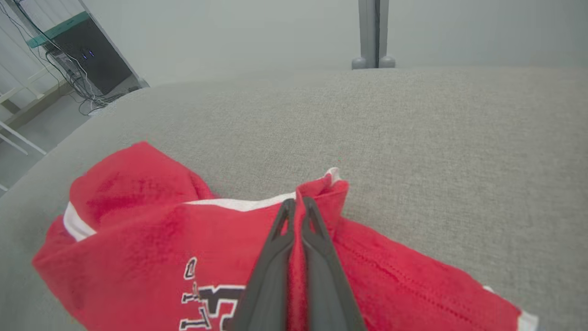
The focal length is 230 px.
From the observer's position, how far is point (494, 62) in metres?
0.508

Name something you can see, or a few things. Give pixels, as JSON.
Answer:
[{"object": "garment", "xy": [151, 229]}]

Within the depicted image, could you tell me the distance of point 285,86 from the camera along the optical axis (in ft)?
1.121

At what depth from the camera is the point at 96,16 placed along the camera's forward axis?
0.859m

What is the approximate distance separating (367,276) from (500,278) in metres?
0.075

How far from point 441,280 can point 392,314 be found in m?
0.032

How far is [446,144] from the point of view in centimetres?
19.0

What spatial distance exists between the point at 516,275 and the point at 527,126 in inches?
5.35

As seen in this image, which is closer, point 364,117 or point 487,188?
point 487,188

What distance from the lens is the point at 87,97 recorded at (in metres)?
1.903

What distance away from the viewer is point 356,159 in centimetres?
20.1

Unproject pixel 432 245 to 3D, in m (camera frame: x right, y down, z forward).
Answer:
(0.086, 0.050, 0.137)

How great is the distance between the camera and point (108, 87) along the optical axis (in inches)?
76.37

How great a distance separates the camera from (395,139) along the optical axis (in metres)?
0.207

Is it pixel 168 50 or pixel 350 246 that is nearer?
pixel 350 246

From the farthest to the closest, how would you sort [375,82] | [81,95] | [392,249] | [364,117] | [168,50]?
[81,95]
[168,50]
[375,82]
[364,117]
[392,249]

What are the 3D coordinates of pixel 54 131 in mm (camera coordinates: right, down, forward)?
(-1881, -272, 1738)

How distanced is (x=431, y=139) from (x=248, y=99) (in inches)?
9.48
